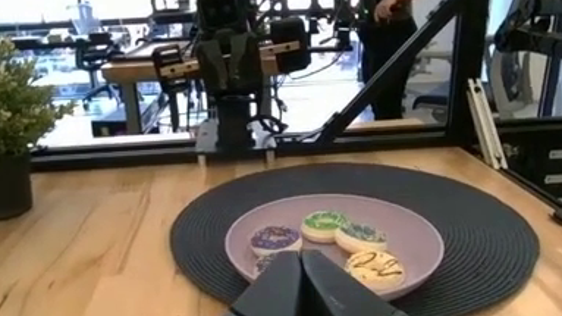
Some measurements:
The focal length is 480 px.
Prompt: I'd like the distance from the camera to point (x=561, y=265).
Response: 17.4 inches

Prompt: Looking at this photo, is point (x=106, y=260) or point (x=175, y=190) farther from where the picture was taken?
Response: point (x=175, y=190)

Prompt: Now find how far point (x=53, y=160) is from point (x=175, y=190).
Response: 9.3 inches

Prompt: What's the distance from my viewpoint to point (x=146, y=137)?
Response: 32.7 inches

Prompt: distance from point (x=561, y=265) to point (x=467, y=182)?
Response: 8.2 inches

